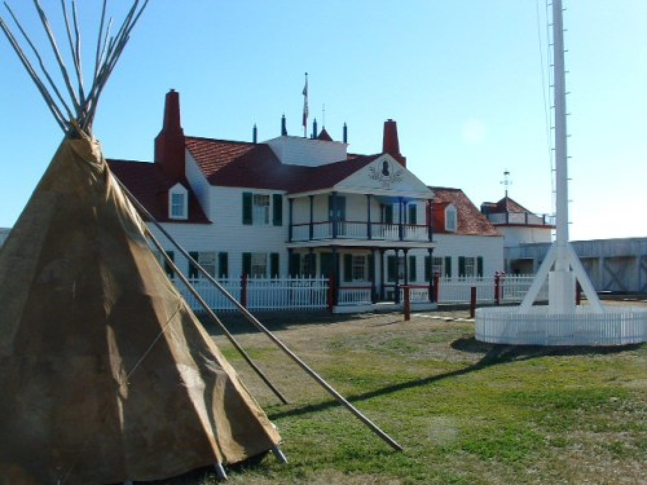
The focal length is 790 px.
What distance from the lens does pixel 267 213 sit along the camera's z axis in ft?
114

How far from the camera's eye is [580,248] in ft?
157

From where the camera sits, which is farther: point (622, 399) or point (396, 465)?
point (622, 399)

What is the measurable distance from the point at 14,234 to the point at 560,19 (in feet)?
47.3

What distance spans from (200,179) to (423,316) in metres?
11.9

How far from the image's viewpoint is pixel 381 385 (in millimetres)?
13508

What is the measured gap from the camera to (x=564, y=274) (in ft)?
61.3

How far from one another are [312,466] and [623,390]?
6.00 meters

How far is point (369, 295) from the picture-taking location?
32.8m

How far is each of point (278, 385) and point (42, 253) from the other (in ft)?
20.9

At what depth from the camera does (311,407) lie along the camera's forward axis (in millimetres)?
11484

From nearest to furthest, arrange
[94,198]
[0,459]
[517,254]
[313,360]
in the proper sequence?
[0,459]
[94,198]
[313,360]
[517,254]

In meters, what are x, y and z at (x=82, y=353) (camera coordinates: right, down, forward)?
(-2.29, 1.06, 7.49)

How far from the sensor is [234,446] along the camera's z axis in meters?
7.99

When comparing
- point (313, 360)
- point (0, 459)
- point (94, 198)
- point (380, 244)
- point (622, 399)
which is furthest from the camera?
point (380, 244)

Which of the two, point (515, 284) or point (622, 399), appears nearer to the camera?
point (622, 399)

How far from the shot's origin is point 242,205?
33906 mm

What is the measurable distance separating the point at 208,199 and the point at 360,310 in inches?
314

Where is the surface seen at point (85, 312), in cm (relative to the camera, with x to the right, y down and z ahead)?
(-233, 69, 770)

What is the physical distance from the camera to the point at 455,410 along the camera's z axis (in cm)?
1119

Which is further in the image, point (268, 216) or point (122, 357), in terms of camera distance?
point (268, 216)

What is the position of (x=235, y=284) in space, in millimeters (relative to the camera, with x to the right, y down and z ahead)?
(-3298, 1581, 29484)

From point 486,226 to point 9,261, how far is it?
36.7m
